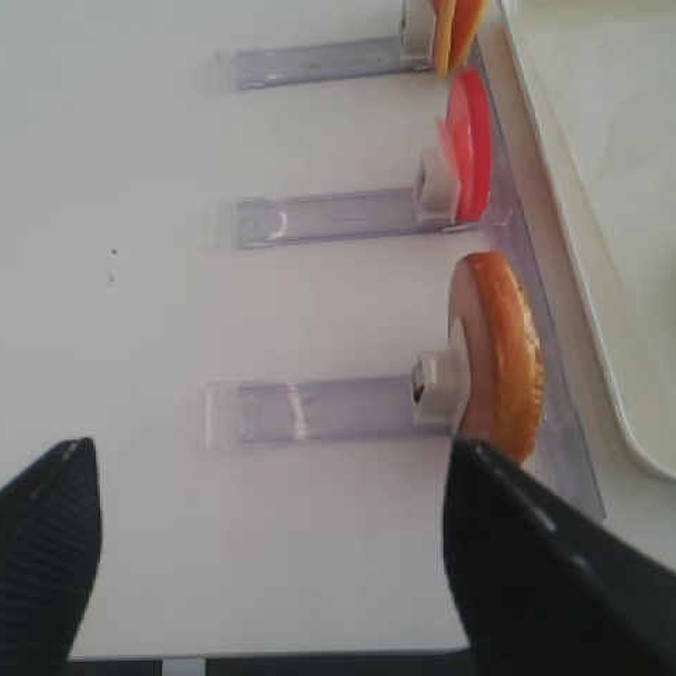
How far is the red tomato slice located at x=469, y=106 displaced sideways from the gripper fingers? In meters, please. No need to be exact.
0.10 m to the right
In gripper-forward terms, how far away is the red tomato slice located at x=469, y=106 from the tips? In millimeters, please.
259 mm
